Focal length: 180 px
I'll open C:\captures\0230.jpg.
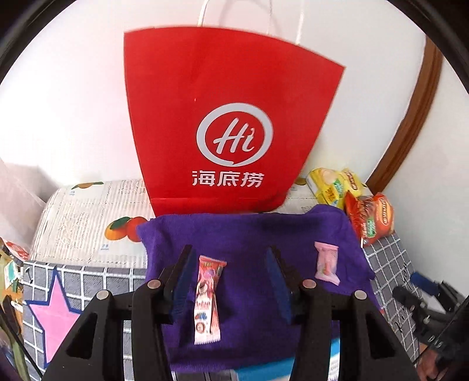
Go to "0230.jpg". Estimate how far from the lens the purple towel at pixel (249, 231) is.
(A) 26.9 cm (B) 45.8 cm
(A) 26.9 cm
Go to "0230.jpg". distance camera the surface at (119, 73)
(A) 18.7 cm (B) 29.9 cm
(A) 18.7 cm
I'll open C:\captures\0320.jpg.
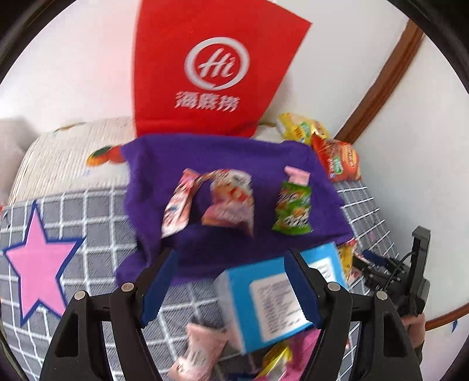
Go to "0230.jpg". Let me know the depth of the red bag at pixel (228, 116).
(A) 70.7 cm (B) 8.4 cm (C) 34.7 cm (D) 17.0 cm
(D) 17.0 cm
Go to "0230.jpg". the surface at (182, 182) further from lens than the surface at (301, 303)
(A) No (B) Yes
(B) Yes
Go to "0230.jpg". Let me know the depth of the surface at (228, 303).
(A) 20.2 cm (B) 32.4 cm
(A) 20.2 cm
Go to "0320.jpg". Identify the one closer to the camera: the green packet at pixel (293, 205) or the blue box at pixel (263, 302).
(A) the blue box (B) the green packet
(A) the blue box
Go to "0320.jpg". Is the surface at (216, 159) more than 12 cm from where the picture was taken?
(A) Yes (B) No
(A) Yes
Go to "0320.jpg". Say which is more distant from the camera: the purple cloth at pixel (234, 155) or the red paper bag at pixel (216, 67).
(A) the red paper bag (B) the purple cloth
(B) the purple cloth
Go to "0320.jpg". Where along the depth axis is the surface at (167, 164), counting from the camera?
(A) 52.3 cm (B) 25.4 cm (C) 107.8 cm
(B) 25.4 cm
